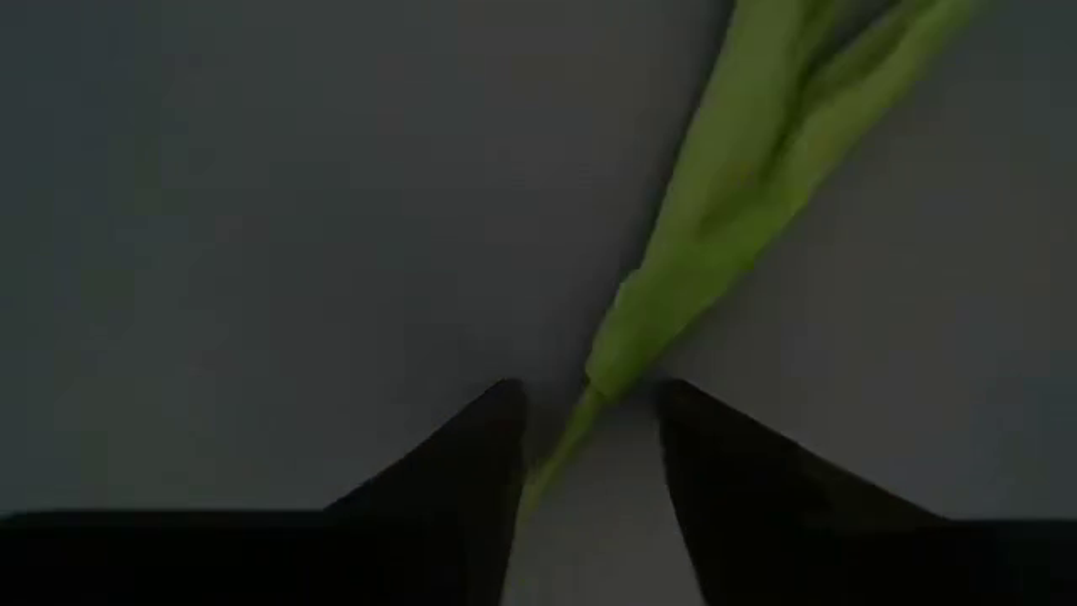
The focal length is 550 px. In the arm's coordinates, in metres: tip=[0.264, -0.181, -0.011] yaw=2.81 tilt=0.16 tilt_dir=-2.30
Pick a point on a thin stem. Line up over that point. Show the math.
Thin stem: at (572, 430)
Spot straight below the gripper: (596, 397)
Gap right in the picture ≈ -0.005 m
Gap up in the picture ≈ -0.008 m
Picture right, in the arm's axes = (cos(yaw), sin(yaw)) = (cos(2.81), sin(2.81)) = (-0.946, 0.326)
Picture up, in the arm's axes = (-sin(yaw), cos(yaw)) = (-0.326, -0.946)
Move = gap right * picture right + gap up * picture up = -0.005 * (-0.946, 0.326) + (-0.008) * (-0.326, -0.946) = (0.007, 0.006) m
Target = tip + move = (0.264, -0.181) + (0.007, 0.006) = (0.271, -0.175) m
Distance to move = sqrt(0.007^2 + 0.006^2) = 0.009 m
Already lined up (within 0.02 m)? 0.009 < 0.02, so yes
